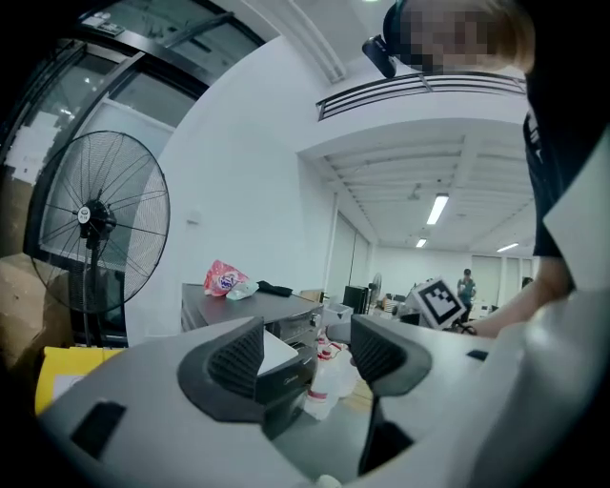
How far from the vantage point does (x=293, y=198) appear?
165.7cm

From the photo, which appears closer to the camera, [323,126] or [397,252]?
[323,126]

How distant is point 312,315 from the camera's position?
65.7cm

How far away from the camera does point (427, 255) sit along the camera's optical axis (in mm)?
4204

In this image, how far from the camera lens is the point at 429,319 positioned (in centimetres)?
13.1

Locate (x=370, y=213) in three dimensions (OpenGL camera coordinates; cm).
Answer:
(163.5, 80.5, -348.3)

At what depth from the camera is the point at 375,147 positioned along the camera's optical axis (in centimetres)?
160.6

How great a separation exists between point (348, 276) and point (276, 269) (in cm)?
277.6

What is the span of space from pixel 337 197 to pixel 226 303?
249.4 centimetres

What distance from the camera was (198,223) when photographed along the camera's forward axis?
87.8cm

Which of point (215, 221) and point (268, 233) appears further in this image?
point (268, 233)

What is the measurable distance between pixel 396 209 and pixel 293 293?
114.50 inches

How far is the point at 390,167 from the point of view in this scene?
185.9 cm

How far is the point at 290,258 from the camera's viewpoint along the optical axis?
169.8 centimetres

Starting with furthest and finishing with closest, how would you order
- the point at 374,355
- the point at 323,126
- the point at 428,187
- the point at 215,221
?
the point at 428,187, the point at 323,126, the point at 215,221, the point at 374,355

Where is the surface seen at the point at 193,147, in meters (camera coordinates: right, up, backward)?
(-0.813, 0.700, -0.758)

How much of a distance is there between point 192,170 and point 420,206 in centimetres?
370.1

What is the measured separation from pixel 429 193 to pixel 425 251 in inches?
138.08

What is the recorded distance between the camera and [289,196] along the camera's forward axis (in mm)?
1607

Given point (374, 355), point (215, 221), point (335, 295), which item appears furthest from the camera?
point (335, 295)

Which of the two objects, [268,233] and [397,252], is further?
[397,252]

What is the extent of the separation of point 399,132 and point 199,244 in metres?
2.05

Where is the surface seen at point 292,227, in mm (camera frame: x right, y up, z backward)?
(-175, 200, -1685)
